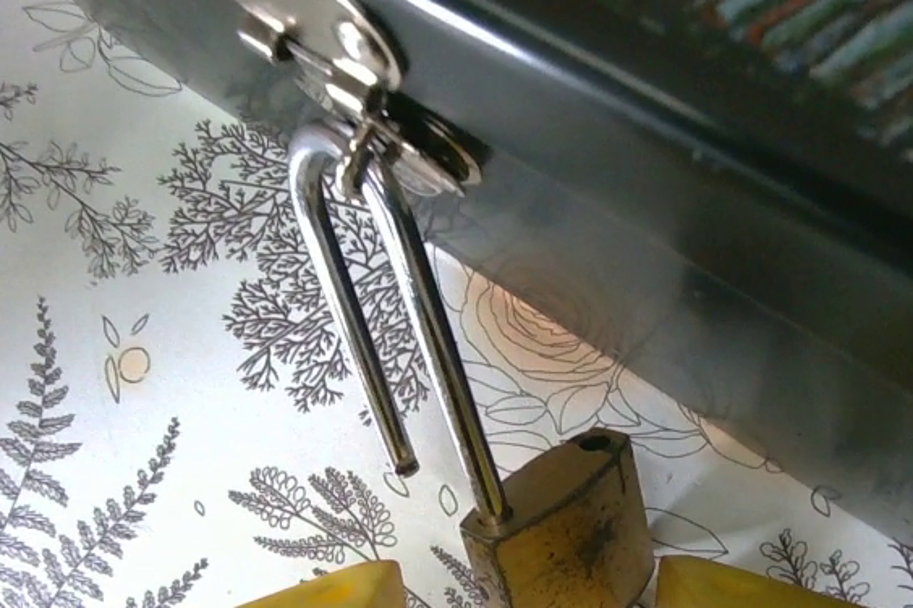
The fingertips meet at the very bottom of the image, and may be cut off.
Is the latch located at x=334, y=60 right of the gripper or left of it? left
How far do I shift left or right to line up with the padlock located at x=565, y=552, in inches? right by 0.2 inches
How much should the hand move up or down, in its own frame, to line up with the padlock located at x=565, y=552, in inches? up by 0.4 inches
